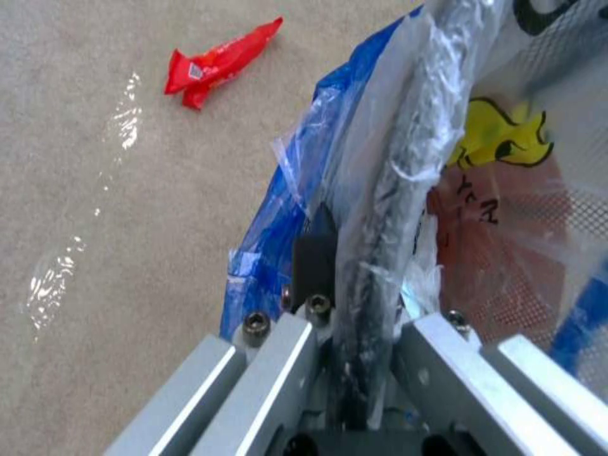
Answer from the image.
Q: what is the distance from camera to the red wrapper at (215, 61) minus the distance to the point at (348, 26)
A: about -0.162 m
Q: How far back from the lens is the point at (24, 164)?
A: about 0.385 m
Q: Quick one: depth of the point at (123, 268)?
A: about 0.380 m
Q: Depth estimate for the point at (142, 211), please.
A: about 0.408 m
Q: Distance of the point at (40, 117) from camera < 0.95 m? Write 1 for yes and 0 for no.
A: 1
